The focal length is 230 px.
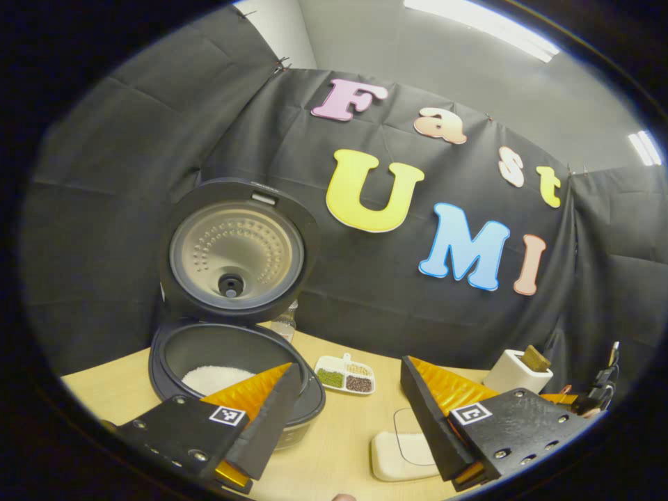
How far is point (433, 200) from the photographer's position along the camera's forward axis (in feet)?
2.509

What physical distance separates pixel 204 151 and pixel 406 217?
86.7 centimetres

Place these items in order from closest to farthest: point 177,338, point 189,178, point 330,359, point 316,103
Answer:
point 177,338, point 330,359, point 189,178, point 316,103

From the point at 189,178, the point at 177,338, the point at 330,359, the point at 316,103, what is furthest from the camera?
the point at 316,103

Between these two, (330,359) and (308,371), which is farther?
(330,359)

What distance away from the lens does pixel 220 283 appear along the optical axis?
1.101 ft

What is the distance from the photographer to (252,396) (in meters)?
0.088

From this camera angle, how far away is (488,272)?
0.731 m

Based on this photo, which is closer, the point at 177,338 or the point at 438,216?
the point at 177,338

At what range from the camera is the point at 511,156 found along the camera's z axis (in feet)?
2.262

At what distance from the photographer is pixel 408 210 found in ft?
2.544

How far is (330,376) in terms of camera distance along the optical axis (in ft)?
1.691

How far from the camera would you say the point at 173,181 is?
2.079ft

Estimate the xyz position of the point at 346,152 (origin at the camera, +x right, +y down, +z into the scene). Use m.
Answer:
(0.044, -0.433, 0.791)

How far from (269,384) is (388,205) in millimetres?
761

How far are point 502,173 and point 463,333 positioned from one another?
80.6cm

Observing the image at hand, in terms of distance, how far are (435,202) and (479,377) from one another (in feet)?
2.704

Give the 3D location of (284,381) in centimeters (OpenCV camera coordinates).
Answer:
(-3.2, 8.9, 11.0)

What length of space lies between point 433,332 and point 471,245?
41.7cm

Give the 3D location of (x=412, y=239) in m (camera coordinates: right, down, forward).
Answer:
(0.286, -0.049, 0.773)

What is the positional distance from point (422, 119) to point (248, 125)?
769 mm

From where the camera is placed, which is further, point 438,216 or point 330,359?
point 438,216

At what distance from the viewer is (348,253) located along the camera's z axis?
2.593ft
